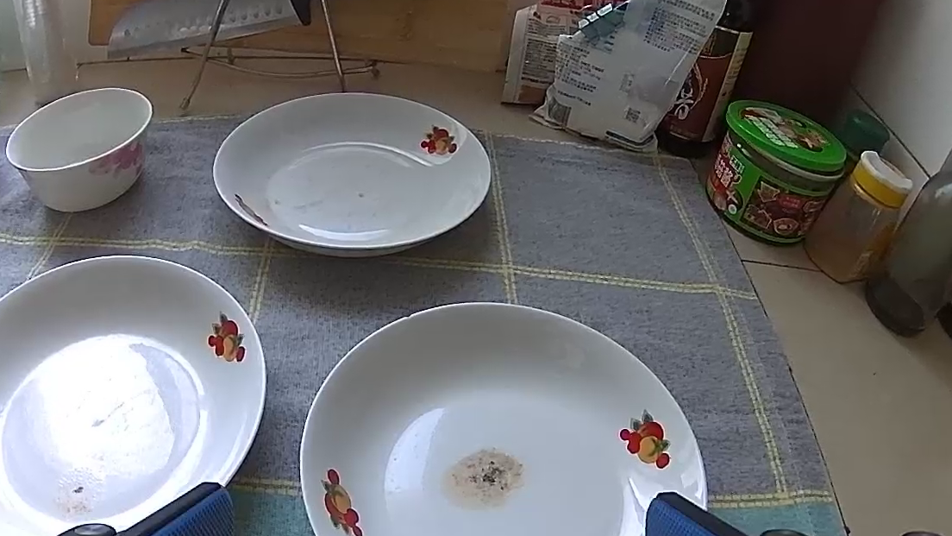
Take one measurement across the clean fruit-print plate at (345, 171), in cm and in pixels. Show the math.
Actual span: about 18.1 cm
Edges: (214, 174), (490, 174)
Apparent span = 490 - 214 = 276 px
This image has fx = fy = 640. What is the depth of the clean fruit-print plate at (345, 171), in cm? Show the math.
Depth = focal length * actual span / apparent span = 640 * 18.1 / 276 = 42.0 cm
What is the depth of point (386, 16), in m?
0.450
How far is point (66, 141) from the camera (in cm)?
40.3
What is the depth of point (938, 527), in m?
0.302
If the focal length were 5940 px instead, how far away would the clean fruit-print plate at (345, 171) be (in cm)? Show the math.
Depth = focal length * actual span / apparent span = 5940 * 18.1 / 276 = 389.5 cm
